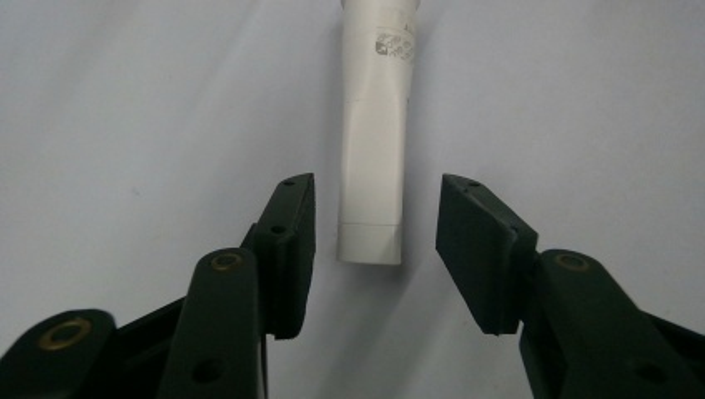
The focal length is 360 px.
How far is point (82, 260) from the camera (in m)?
0.139
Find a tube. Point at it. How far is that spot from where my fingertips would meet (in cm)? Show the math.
Where the fingertips would meet: pixel (384, 206), depth: about 11.2 cm
Tube: pixel (376, 157), depth: about 11.3 cm
Ahead = object depth - fingertip depth = 11.3 - 11.2 = 0.1 cm
Right of the fingertips: about -0.2 cm
Down from the fingertips: about -1.5 cm
Total distance = sqrt(ahead^2 + right^2 + down^2) = sqrt(0.1^2 + (-0.2)^2 + (-1.5)^2) = 1.5 cm
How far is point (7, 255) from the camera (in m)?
0.141
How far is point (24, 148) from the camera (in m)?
0.145
